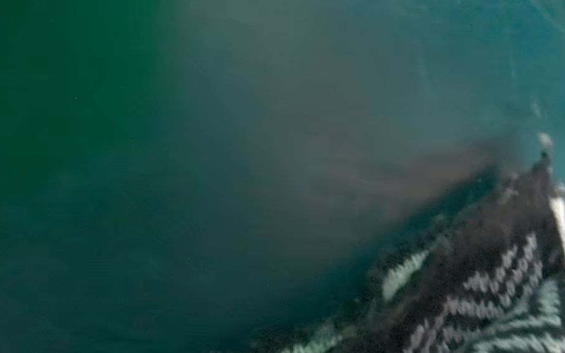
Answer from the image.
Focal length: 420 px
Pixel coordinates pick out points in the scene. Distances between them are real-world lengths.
Tell me how far it is between pixel x=259, y=258 and pixel x=89, y=142. Answer in a sentence.

As the crow flies, pixel x=259, y=258 to pixel x=89, y=142 is 4.7 cm.

Tell me how far it is between pixel x=329, y=215 and pixel x=134, y=213. Answer in a sentence.

As the crow flies, pixel x=329, y=215 to pixel x=134, y=213 is 4.9 cm.

Tell me how far it is between pixel x=155, y=106 and pixel x=361, y=305. Answer in a sentence.

As the crow flies, pixel x=155, y=106 to pixel x=361, y=305 is 7.4 cm.

Along the viewing direction, how far away is pixel x=89, y=142? Answer in a sentence.

The distance between the lens and pixel x=89, y=142 is 11.0 cm.

How far back from the lens is pixel x=361, y=305? Answer in a sentence.

The estimated depth of pixel x=361, y=305 from the camera is 12.1 cm.

depth of pixel x=329, y=215
Answer in a sentence.

In camera coordinates, pixel x=329, y=215 has a depth of 12.2 cm.

